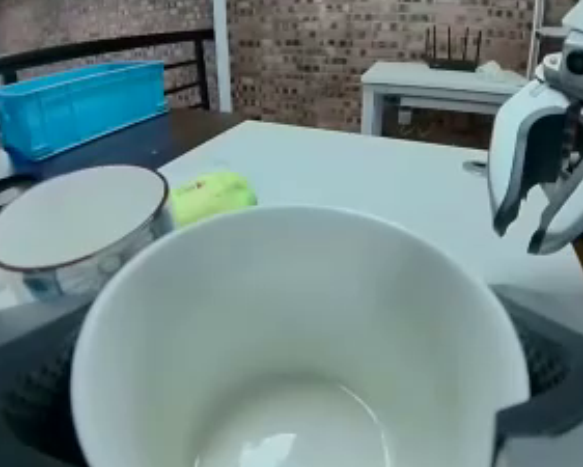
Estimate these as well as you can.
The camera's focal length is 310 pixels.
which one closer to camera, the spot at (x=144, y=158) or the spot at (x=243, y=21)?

the spot at (x=144, y=158)

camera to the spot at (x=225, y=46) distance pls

2.06 m

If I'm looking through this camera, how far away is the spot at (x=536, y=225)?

0.34 m

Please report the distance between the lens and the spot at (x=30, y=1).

2.66 m

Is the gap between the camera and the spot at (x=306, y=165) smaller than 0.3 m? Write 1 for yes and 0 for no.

0

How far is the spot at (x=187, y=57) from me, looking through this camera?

2.30 m

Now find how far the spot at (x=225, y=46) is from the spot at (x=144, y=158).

1.98 m

